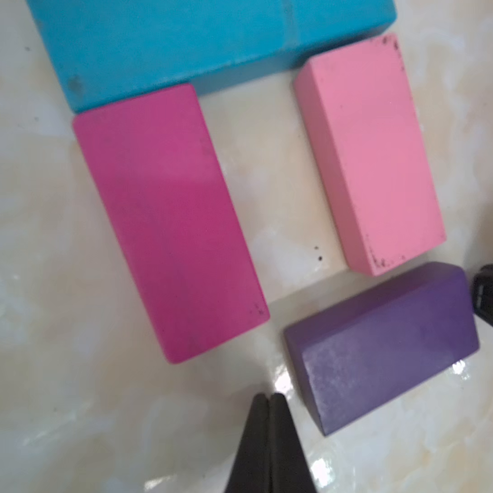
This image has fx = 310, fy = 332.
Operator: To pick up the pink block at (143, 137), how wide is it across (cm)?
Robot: 2.8 centimeters
